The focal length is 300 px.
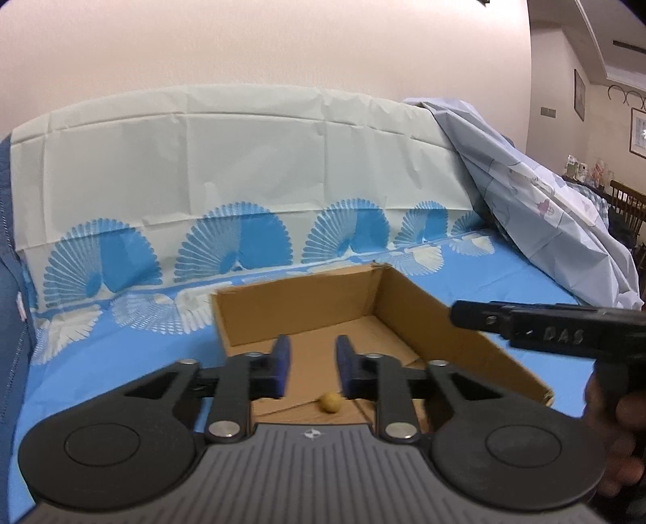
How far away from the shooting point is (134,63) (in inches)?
19.41

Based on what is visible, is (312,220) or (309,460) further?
(312,220)

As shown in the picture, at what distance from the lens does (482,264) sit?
2.599 ft

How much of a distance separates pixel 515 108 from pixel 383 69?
1116mm

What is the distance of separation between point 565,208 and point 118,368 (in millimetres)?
1200

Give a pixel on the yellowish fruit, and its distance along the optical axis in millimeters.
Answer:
[330, 402], 339 millimeters

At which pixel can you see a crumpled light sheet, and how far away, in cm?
(545, 210), 72.9 cm

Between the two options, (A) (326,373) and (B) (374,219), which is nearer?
(A) (326,373)

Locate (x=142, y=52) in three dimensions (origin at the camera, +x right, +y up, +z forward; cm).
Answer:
(-41.7, 52.5, 49.0)

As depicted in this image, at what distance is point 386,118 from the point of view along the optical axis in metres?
0.746

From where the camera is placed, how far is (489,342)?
31.3cm

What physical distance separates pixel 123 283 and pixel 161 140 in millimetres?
295

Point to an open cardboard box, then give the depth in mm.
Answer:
[396,306], 472 mm

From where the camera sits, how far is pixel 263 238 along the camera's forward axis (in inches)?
25.71

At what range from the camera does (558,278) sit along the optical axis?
0.706 meters

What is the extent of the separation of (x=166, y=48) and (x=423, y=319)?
0.810 metres

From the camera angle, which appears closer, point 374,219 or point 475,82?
point 374,219

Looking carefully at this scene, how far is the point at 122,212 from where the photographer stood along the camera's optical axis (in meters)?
0.485

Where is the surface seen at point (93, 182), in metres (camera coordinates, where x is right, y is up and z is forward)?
(-0.420, 0.165, 0.440)

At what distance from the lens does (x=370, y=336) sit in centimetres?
47.1
